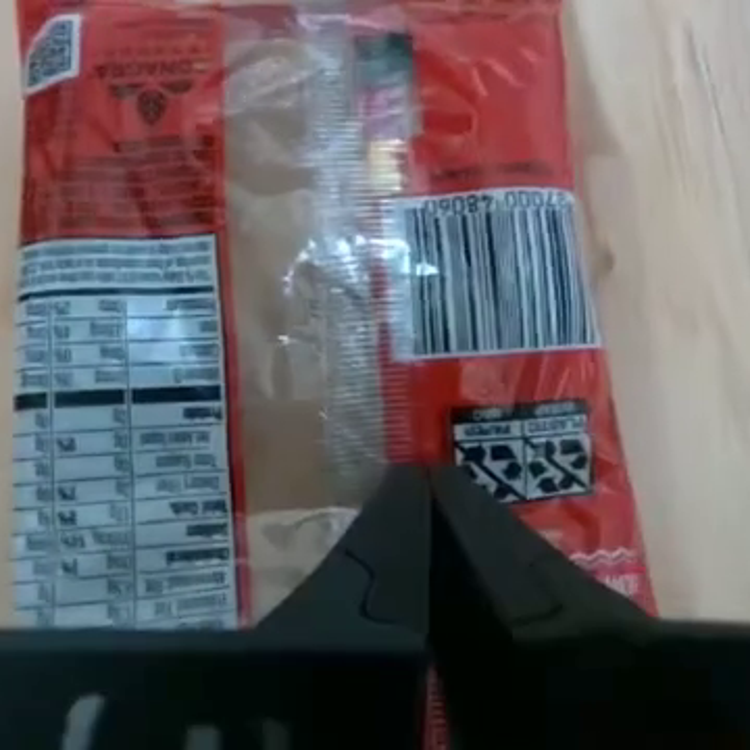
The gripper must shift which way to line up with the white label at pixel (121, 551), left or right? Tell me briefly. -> To line up with the white label at pixel (121, 551), the gripper must shift left.
